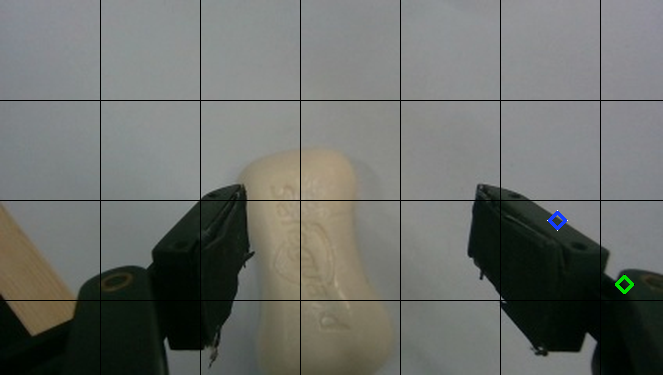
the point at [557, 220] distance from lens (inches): 3.0
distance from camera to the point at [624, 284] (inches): 2.4
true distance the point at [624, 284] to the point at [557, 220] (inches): 0.8
